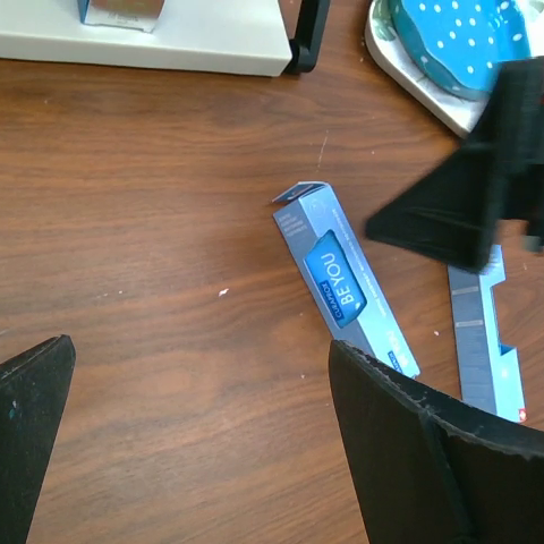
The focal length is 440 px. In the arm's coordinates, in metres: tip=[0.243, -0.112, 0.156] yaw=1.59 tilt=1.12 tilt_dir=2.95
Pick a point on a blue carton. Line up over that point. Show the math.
Blue carton: at (313, 223)
Spot straight below the gripper: (116, 364)
Error right in the image ≈ 0.127 m
Error up in the image ≈ 0.099 m
Image right, in the arm's axes = (cos(yaw), sin(yaw)) = (cos(1.59), sin(1.59)) = (-0.019, 1.000)
Image up, in the arm's axes = (-sin(yaw), cos(yaw)) = (-1.000, -0.019)
Move = error right · image right + error up · image up = 0.127 · (-0.019, 1.000) + 0.099 · (-1.000, -0.019) = (-0.101, 0.125) m
New position = tip + move = (0.243, -0.112) + (-0.101, 0.125) = (0.142, 0.013) m
Distance to move = √((-0.101)² + 0.125²) = 0.161 m
Lined up before the move (within 0.02 m)? 0.161 ≥ 0.02, so no
